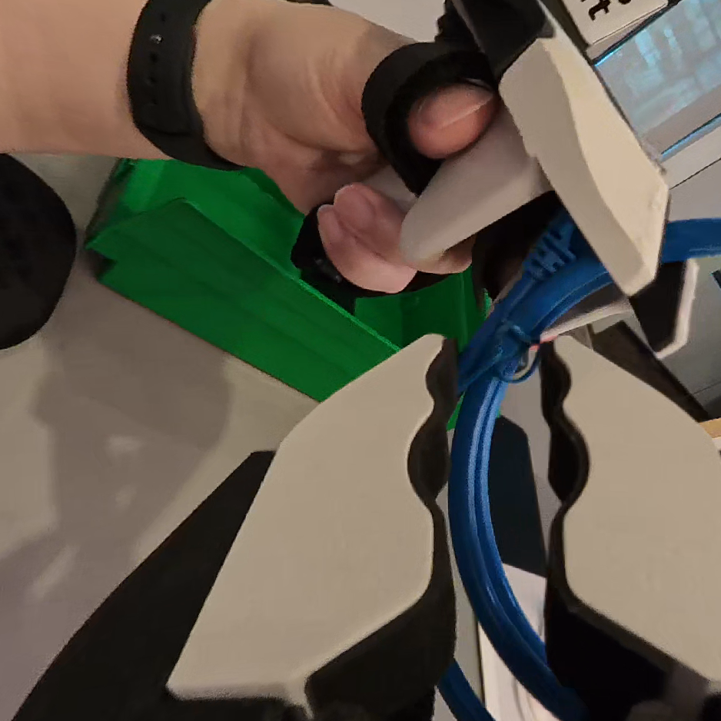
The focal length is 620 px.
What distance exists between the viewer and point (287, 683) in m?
0.066

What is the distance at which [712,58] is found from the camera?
283.3cm

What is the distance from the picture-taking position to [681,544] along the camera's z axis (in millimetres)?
70

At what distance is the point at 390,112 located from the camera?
148mm

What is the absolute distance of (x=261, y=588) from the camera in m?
0.078

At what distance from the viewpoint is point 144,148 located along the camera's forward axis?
0.941 feet

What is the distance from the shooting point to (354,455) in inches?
3.81

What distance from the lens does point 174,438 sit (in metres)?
0.410

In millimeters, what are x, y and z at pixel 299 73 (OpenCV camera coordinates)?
(-15, -86, 199)

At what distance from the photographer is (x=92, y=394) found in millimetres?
390
